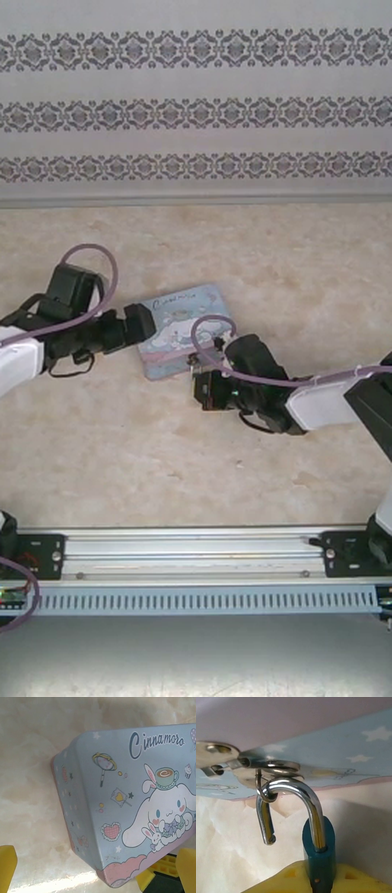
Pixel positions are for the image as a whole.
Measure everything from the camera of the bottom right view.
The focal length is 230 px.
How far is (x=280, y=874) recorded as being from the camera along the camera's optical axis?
8.3cm

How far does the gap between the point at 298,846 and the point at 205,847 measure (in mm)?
83

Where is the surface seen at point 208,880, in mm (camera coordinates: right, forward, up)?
(-56, 158, -56)

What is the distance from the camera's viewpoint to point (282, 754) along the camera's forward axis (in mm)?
61

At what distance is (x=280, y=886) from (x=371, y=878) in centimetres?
3.1

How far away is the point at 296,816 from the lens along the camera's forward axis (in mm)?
116

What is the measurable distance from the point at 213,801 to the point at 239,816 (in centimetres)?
3.2

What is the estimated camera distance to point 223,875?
0.15 m

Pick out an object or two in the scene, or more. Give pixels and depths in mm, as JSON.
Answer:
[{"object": "padlock", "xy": [318, 849], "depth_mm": 74}]

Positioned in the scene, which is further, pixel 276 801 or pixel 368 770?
pixel 276 801

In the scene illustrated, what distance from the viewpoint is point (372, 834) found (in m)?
0.09

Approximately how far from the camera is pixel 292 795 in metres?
0.12

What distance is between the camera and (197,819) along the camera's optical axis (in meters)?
0.18

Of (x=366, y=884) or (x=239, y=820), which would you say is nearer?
(x=366, y=884)

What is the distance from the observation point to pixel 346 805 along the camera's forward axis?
0.10 meters

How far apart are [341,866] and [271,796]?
0.126ft

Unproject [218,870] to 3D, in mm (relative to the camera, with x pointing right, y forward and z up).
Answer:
(-47, 152, -48)
